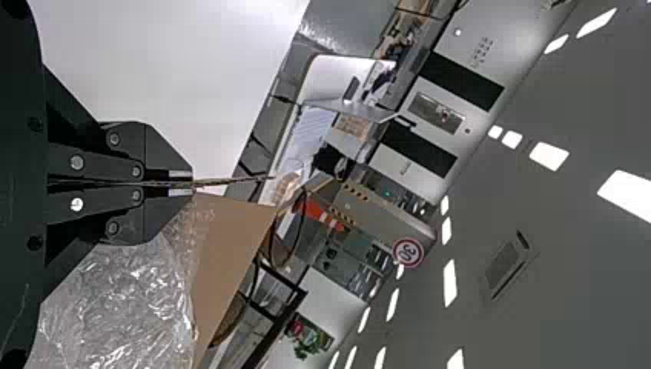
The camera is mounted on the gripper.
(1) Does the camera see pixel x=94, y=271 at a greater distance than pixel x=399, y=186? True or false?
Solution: False
